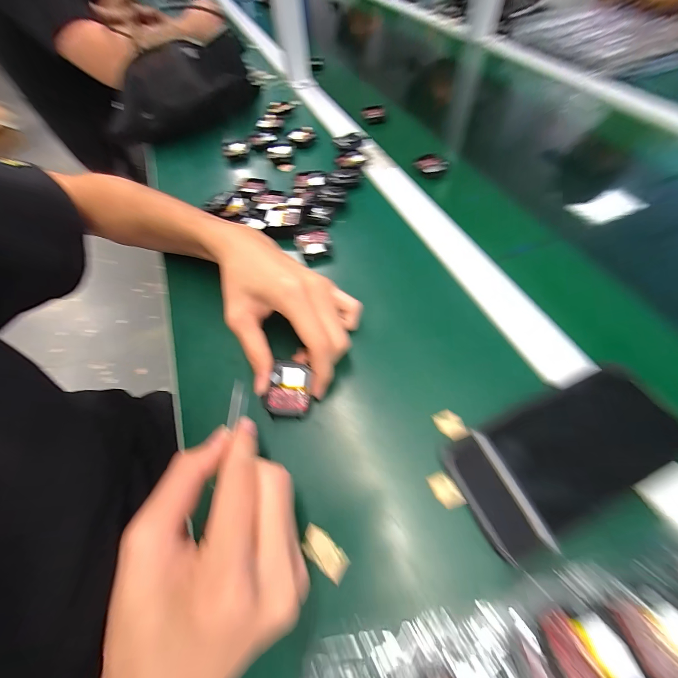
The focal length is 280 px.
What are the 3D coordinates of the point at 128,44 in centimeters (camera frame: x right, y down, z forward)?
(-41.4, -58.0, 56.0)

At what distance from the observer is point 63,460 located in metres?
0.314

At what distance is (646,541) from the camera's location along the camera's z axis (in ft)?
0.581

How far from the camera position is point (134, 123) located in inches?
19.60

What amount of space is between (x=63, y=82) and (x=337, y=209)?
0.826 meters

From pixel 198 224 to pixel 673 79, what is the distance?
869mm

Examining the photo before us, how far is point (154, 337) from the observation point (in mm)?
1194

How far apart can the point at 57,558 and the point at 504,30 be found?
1156 millimetres

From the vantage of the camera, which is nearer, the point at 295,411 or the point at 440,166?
the point at 295,411

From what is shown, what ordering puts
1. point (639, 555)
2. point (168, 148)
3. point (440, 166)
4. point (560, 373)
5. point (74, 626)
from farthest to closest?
1. point (168, 148)
2. point (440, 166)
3. point (74, 626)
4. point (560, 373)
5. point (639, 555)

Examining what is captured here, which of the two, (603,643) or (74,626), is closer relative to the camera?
(603,643)

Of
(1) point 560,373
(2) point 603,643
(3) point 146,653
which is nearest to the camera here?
(3) point 146,653

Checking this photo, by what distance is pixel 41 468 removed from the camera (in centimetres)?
30.3

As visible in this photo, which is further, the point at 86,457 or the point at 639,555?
the point at 86,457

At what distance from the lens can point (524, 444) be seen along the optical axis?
0.201m

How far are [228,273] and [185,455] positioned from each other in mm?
142

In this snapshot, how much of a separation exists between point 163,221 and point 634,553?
456 mm

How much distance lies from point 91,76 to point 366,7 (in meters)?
1.036

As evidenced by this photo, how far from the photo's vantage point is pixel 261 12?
43.04 inches

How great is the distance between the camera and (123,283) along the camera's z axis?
1.409m

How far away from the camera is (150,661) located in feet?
0.395

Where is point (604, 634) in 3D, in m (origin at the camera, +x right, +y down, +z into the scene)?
(0.134, 0.150, 0.144)

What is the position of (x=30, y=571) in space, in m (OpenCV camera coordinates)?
(-0.296, 0.223, 0.273)
